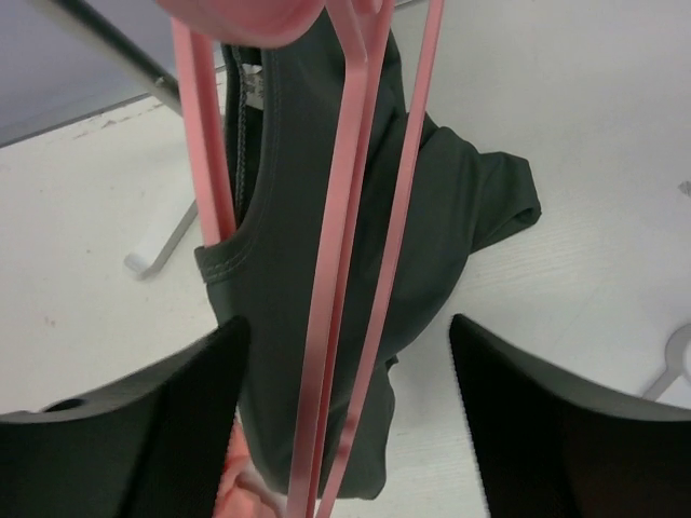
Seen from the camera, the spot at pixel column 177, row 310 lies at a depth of 474 mm.
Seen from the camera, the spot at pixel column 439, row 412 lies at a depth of 403 mm.
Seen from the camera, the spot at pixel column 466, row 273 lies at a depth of 409 mm.
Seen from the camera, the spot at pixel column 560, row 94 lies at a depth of 403 mm.
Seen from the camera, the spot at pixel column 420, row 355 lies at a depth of 412 mm.
